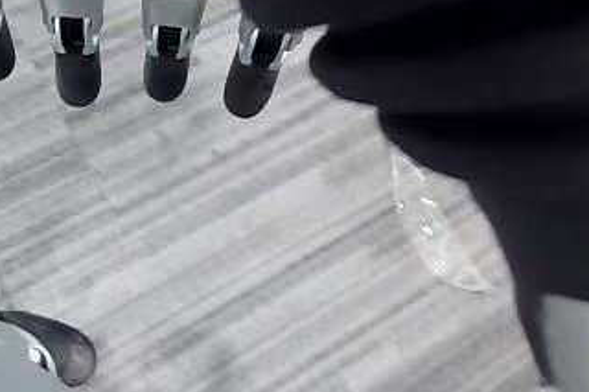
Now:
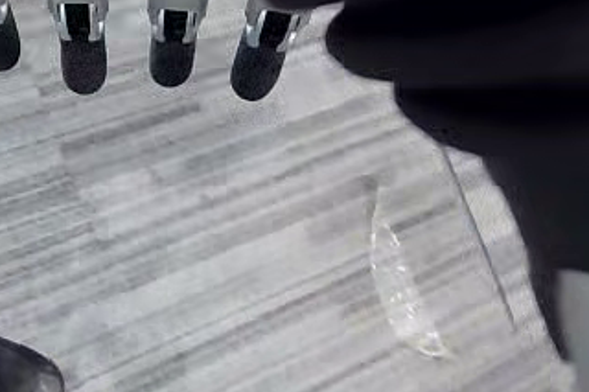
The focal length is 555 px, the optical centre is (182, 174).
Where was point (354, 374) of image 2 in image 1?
[392, 317]
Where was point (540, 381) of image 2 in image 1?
out of view
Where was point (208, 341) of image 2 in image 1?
[237, 297]
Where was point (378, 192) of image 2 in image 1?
hidden
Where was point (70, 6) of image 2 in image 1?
on the gripper
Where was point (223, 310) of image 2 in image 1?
[248, 265]
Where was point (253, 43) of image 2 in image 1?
on the gripper
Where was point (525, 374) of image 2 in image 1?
hidden
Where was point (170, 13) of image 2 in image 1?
on the gripper
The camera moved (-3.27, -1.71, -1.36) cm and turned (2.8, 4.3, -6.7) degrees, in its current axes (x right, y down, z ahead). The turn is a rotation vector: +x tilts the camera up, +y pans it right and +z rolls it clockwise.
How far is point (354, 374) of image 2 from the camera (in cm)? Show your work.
Same point in image 1: (392, 317)
Lens distortion: small
Corrected for the turn = (392, 317) rotated by (-2.8, -4.3, 6.7) degrees = (329, 363)
Parallax in x = 329 - 354 = -25 px
Pixels from centre = 329 - 182 = 147 px
Depth = (focal length * move right - pixels from centre * move ahead) / parallax = (555 * (-3.27) - 147 * (-1.36)) / (-25) = (-1814.85 - (-199.92)) / (-25) = -1614.93 / (-25) = 64.6 cm
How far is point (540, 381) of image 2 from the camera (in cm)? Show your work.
Same point in image 1: out of view, so can't triangulate
Depth ~ 71.1 cm
